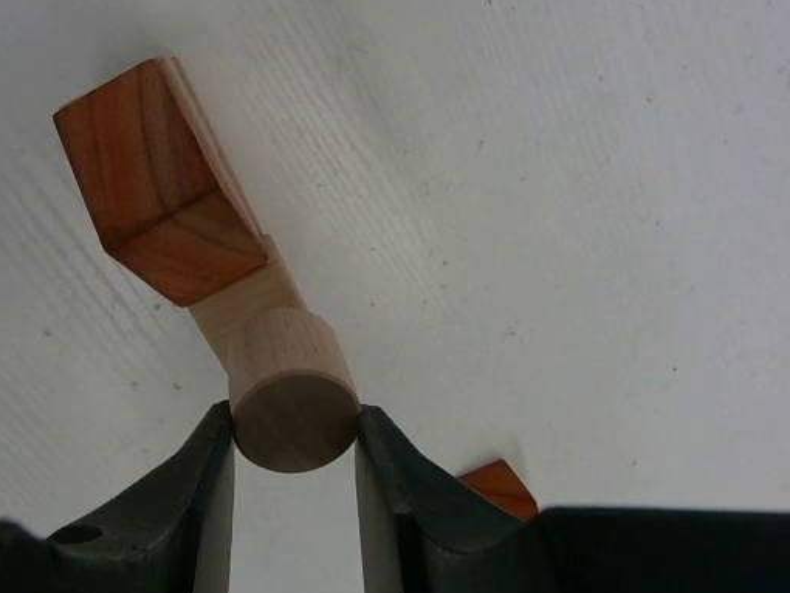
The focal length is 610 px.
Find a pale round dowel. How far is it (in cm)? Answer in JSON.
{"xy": [291, 395], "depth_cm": 13.2}
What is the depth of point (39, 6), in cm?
17.1
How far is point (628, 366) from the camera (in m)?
0.257
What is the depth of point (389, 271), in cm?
22.3
